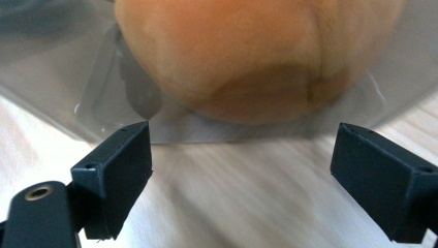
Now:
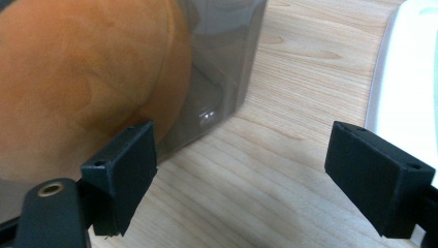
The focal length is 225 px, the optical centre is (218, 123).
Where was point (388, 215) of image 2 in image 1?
on the gripper
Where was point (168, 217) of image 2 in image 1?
[315, 173]
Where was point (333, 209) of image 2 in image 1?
out of view
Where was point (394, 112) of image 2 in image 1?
out of view
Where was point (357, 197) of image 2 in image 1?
on the gripper
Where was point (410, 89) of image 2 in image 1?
out of view
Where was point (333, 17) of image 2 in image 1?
out of view
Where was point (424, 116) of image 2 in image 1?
out of view
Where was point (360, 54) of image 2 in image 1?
out of view
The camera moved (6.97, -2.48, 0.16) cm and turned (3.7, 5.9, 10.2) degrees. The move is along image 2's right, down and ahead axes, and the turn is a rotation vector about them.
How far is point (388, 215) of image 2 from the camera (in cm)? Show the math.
Match in image 1: it moves with the camera, so can't triangulate
Depth by eye: about 6.3 cm
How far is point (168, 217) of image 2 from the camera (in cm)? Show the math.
Match in image 1: (315, 173)
Lens distortion: small
Corrected for the turn = (315, 173) rotated by (-3.7, -5.9, -10.2) degrees = (298, 170)
Shift in x = 298 - 168 = 130 px
Pixels from centre = 298 - 218 = 80 px
Depth = (focal length * move right - pixels from centre * move ahead) / shift = (225 * 6.97 - 80 * 0.16) / 130 = (1568.25 - 12.8) / 130 = 1555.45 / 130 = 12.0 cm
